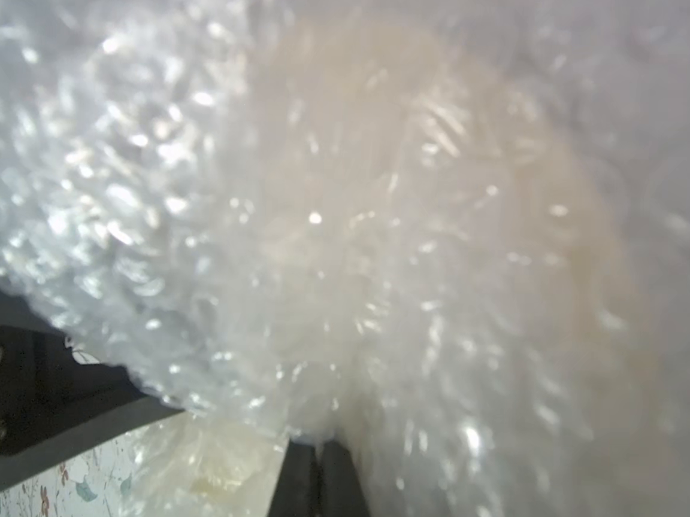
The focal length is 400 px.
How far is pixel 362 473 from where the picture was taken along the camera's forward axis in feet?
0.307

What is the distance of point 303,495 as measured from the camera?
2.95 inches

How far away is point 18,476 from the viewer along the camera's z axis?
9.5 centimetres

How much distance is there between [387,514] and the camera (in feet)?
0.306

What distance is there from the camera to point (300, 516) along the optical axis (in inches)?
2.79

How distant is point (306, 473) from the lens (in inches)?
3.18

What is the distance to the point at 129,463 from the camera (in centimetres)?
19.7
